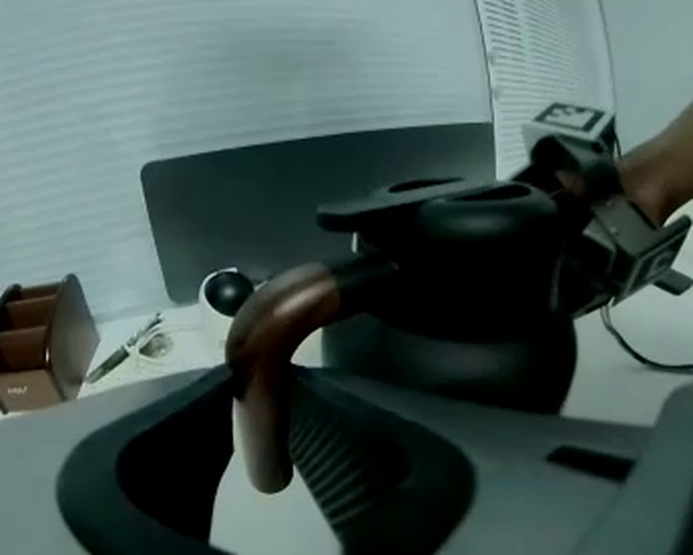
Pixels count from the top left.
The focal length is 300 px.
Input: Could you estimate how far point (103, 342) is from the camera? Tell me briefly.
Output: Roughly 35.8 cm.
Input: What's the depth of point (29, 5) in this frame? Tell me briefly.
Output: Close to 16.4 cm.
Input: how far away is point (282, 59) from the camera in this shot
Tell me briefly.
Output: Looks like 42.7 cm.
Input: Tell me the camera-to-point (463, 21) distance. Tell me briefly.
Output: It's 59.5 cm away.
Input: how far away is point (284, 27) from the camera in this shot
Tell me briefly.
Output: That's 40.7 cm.
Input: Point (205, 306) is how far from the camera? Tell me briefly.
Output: Looks like 30.6 cm.
